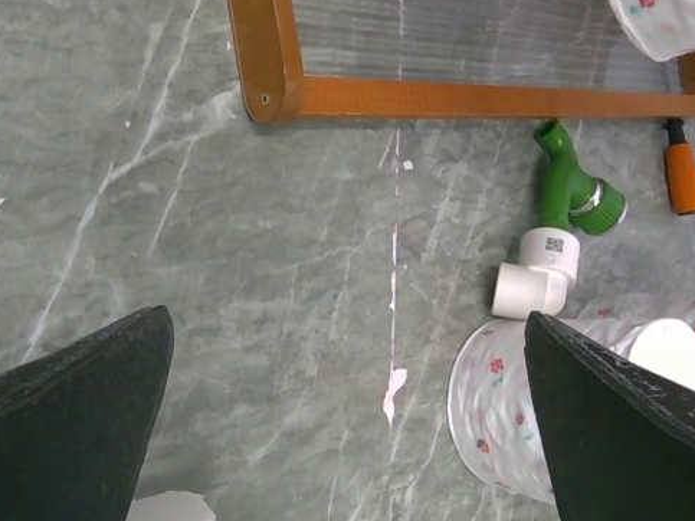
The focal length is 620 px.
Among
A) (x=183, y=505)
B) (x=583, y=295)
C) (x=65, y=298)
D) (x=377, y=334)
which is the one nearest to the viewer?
(x=183, y=505)

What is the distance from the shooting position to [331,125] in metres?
0.343

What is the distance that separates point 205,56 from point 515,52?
241mm

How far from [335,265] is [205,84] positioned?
0.375ft

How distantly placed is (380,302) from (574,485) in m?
0.242

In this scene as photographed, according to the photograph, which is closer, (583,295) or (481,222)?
(481,222)

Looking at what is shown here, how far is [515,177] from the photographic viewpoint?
1.416 feet

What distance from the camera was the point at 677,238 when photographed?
564mm

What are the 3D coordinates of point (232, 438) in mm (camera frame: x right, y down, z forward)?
(-54, 84, 299)

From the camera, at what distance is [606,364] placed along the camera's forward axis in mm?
106

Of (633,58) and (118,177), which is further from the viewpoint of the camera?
(633,58)

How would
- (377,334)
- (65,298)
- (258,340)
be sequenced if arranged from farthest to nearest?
(377,334)
(258,340)
(65,298)

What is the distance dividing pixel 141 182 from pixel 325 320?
0.117m

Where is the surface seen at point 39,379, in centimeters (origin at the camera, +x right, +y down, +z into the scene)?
(-4.7, 1.8, 9.7)

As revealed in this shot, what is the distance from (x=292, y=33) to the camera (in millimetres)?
285

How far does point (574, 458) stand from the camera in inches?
4.53

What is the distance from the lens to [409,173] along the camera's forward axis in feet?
1.227

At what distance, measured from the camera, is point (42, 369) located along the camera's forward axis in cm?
10.2

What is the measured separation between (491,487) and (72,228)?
295 mm

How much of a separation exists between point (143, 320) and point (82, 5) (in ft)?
0.647

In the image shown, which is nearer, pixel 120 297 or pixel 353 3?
pixel 120 297

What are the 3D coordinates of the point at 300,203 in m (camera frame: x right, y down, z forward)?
(-0.024, -0.030, 0.327)

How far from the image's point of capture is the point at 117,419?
118 mm
